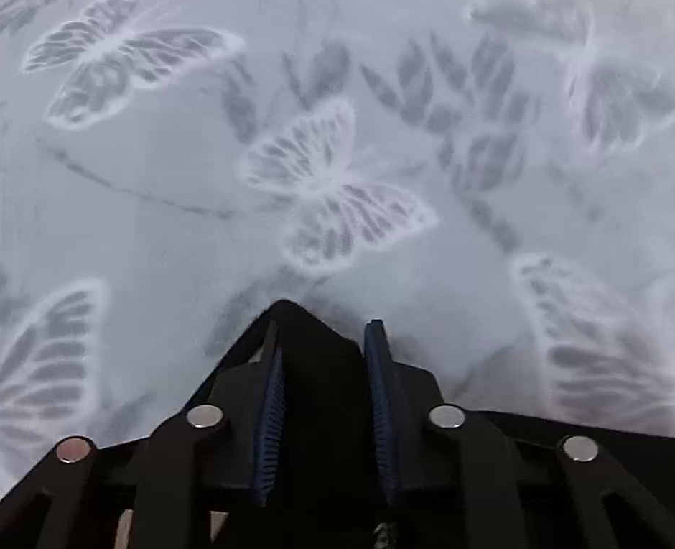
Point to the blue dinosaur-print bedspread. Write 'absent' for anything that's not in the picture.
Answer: absent
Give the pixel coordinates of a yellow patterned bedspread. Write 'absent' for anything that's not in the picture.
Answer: absent
